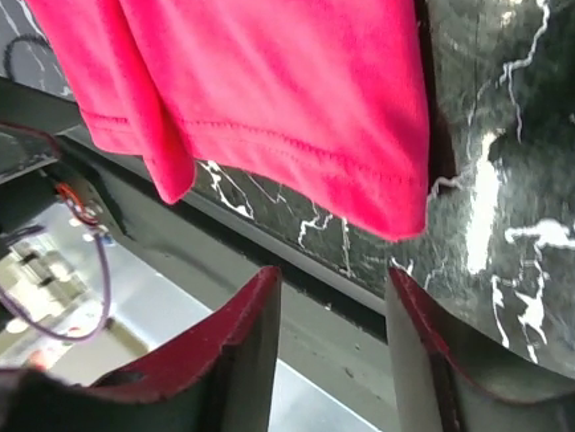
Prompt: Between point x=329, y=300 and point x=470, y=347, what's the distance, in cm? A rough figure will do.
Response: Around 19 cm.

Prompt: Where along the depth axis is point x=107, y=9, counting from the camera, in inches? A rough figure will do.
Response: Roughly 7 in from the viewpoint.

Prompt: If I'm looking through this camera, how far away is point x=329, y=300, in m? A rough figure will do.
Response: That's 0.27 m.

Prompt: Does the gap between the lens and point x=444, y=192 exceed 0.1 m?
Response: Yep.

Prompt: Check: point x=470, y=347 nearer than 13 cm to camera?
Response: Yep.

